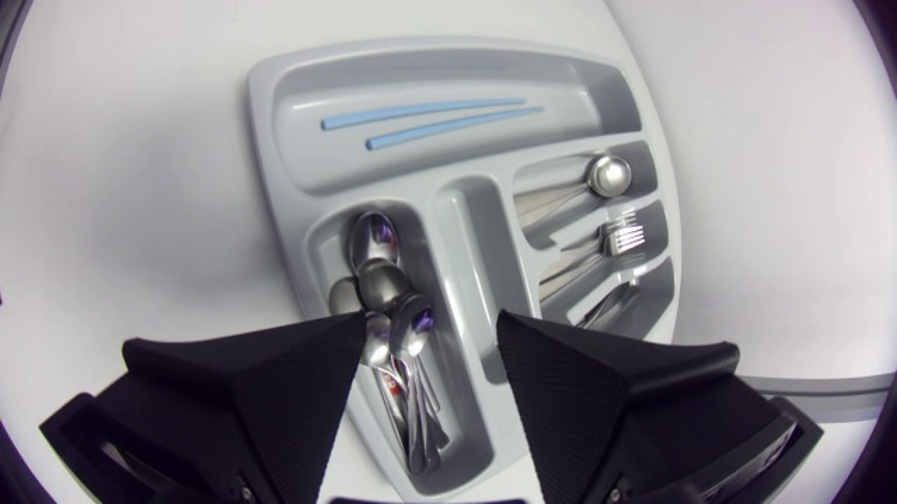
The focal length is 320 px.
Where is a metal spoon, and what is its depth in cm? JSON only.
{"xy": [372, 237], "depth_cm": 16.9}
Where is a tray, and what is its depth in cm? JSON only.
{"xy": [415, 128], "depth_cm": 20.3}
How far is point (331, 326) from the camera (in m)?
0.09
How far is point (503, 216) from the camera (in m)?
0.18
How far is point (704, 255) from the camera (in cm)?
48.8
